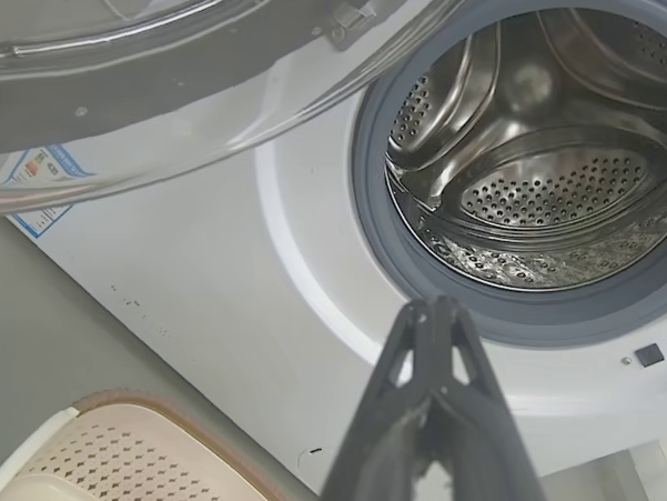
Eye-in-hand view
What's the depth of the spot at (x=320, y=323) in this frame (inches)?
Estimated at 21.9 in.
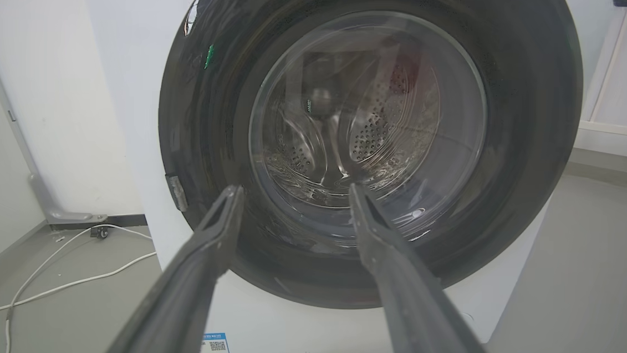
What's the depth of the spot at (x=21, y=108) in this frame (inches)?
Estimated at 31.1 in.
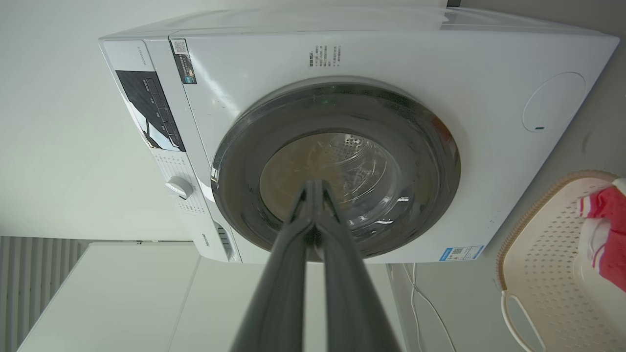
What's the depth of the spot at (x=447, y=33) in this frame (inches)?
Estimated at 13.3 in.
